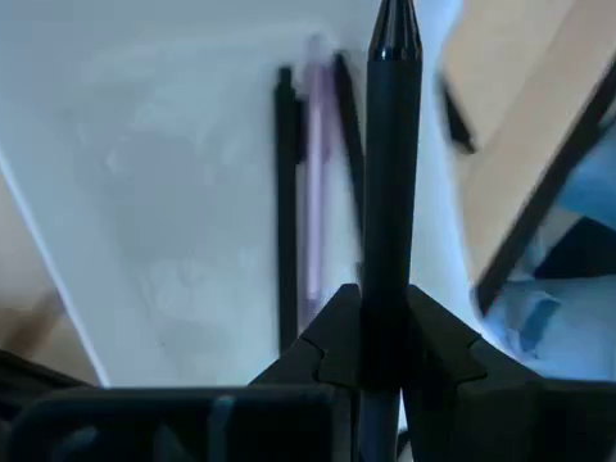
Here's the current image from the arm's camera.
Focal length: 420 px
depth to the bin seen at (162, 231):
0.189m
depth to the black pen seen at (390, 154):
0.072m
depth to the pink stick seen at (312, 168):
0.207m
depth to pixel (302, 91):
0.200m
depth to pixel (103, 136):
0.176m
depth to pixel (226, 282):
0.203m
